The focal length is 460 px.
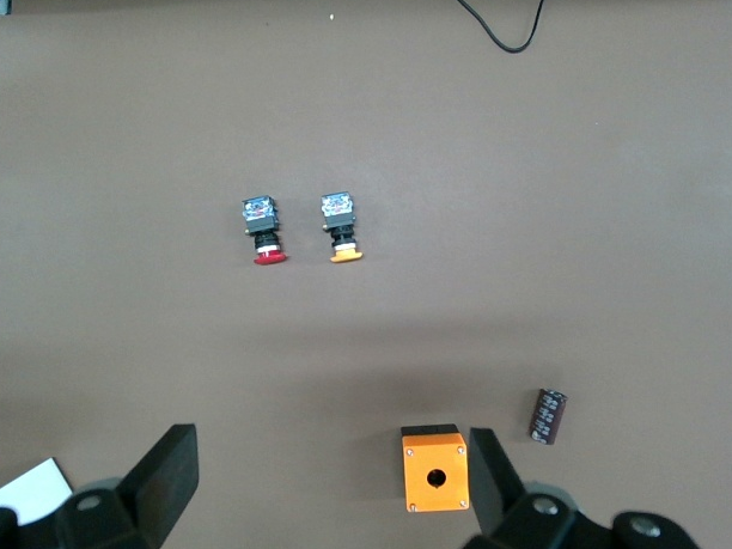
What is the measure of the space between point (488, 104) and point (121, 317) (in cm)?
53.4

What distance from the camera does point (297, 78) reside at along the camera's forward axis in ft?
1.867

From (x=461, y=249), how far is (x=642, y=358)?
270 millimetres

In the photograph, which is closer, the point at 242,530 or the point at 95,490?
the point at 95,490

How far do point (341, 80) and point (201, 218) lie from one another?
244mm

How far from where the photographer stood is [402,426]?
1.939 ft

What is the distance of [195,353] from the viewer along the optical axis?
1.935 ft

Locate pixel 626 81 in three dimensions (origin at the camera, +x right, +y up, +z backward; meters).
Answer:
(0.321, 0.238, -0.563)

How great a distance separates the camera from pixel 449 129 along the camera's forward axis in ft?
1.869

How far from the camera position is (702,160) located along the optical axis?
1.860 feet

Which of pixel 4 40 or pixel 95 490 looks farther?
pixel 4 40

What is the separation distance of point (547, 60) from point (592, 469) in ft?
1.704

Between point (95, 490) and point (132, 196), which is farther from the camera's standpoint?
point (132, 196)

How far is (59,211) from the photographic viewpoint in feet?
1.910

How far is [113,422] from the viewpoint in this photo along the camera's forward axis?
0.596 metres

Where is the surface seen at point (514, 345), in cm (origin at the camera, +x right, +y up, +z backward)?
(18.8, -8.9, -58.3)

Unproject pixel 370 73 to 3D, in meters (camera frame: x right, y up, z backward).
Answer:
(0.005, 0.248, -0.567)

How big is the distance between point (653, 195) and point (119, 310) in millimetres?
689

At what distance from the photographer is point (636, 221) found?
572 mm

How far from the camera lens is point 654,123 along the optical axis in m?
0.565

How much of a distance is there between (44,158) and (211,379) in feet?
1.147
